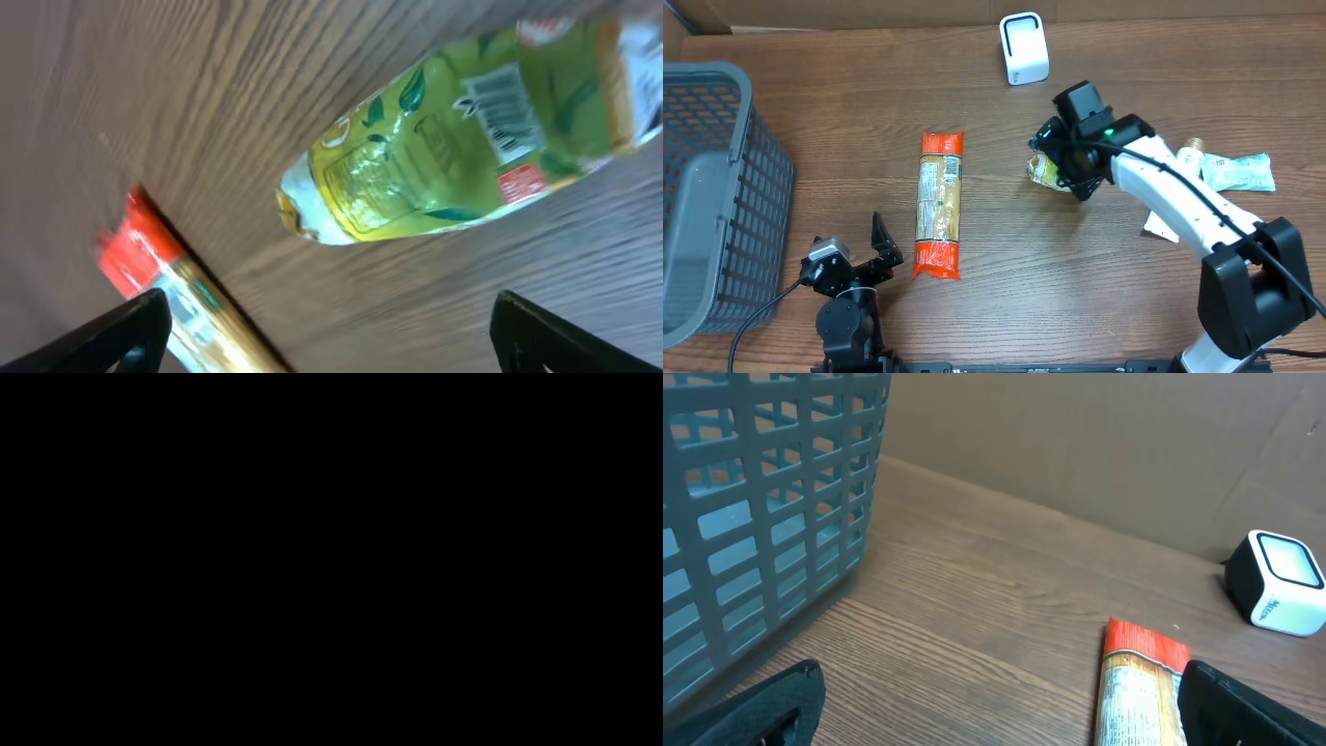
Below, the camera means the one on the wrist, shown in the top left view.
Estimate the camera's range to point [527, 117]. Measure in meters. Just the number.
0.11
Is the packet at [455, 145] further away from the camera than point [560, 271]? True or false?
false
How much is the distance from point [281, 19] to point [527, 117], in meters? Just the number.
0.13
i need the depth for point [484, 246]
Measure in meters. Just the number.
0.17
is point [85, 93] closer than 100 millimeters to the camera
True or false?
false
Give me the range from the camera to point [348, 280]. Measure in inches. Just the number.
9
